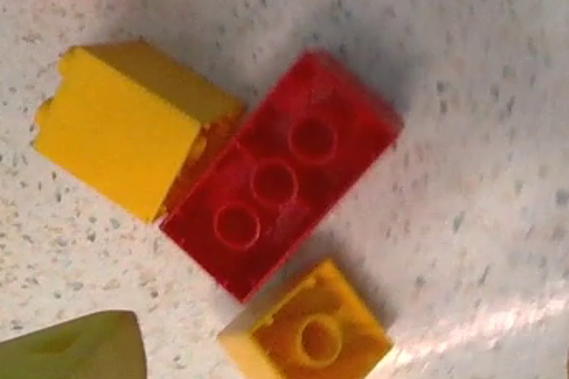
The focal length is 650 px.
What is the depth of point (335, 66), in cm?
17.2
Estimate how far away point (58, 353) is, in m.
0.077
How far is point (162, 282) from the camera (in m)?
0.202
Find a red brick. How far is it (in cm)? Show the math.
Position in the image: (281, 173)
Opposite edges: (234, 133), (326, 213)
Span in the image = sqrt((326 - 234)^2 + (213 - 133)^2) = 122 px
Physical span ≈ 3.2 cm
Depth = focal length * physical span / span in the image = 650 * 3.2 / 122 = 17.0 cm
